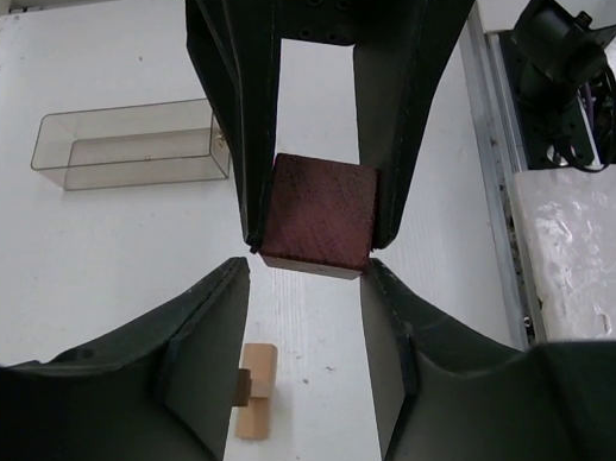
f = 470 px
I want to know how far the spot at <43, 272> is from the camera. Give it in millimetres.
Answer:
I'd estimate 561mm.
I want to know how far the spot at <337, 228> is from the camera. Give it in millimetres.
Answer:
I'd estimate 125mm.
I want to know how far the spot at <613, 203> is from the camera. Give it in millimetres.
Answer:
I'd estimate 484mm.
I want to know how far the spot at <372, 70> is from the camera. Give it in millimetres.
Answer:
I'd estimate 141mm.
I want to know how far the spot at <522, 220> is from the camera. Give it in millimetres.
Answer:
I'd estimate 496mm.
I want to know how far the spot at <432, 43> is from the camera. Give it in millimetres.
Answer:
I'd estimate 113mm.
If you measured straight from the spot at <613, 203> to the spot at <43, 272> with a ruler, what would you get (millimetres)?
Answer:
They're about 651mm apart.
